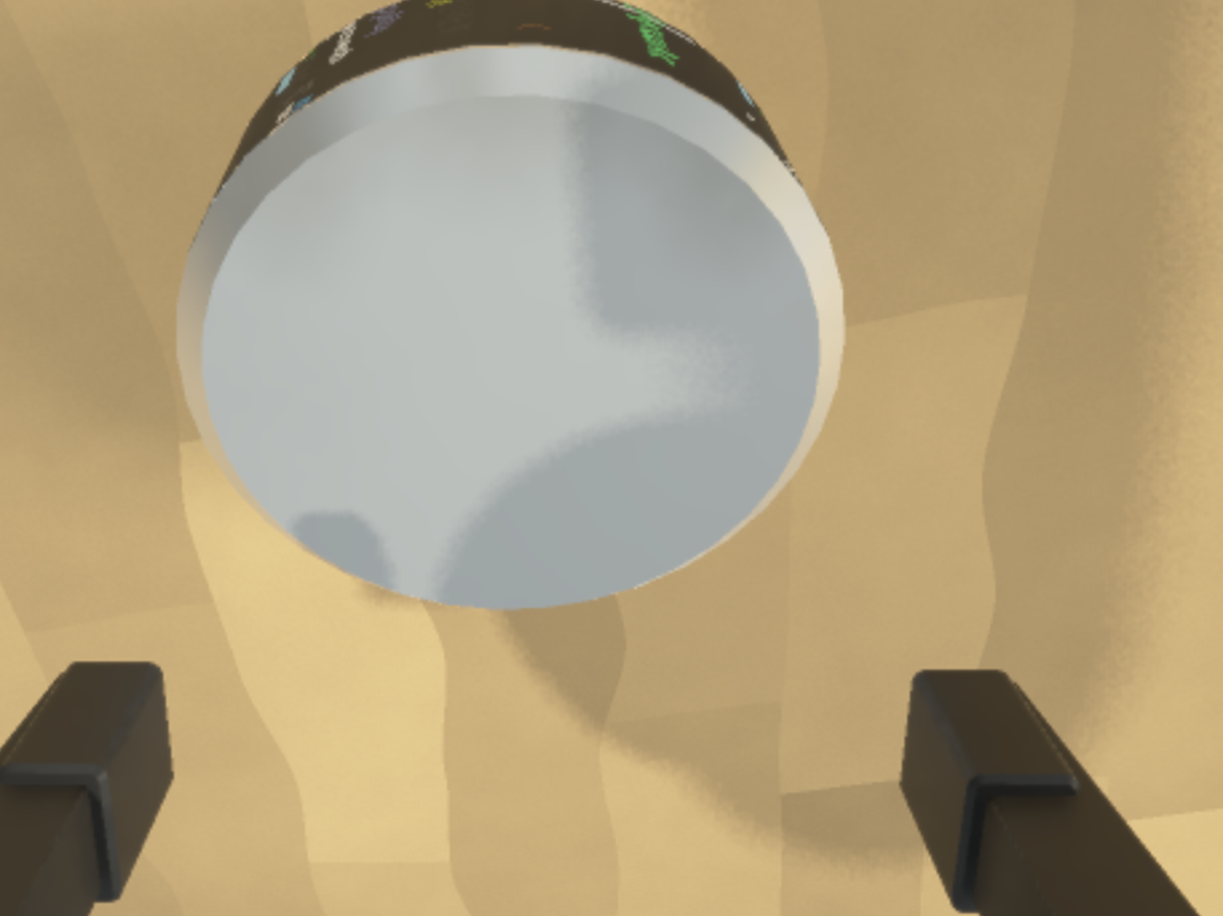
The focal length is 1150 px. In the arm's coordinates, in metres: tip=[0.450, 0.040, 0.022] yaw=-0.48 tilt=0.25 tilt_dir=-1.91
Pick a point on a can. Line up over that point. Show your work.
Can: pixel (509, 301)
Where the gripper would land: (522, 392)
Gap right in the image ≈ -0.001 m
Gap up in the image ≈ 0.013 m
Image right, in the arm's axes = (cos(yaw), sin(yaw)) = (cos(-0.48), sin(-0.48)) = (0.887, -0.462)
Image up, in the arm's axes = (-sin(yaw), cos(yaw)) = (0.462, 0.887)
Move = gap right × image right + gap up × image up = -0.001 × (0.887, -0.462) + 0.013 × (0.462, 0.887) = (0.005, 0.012) m
New position = tip + move = (0.450, 0.040) + (0.005, 0.012) = (0.455, 0.052) m
Length of the move = √(0.005² + 0.012²) = 0.013 m
Lined up before moving (within 0.02 m)? 0.013 < 0.02, so yes
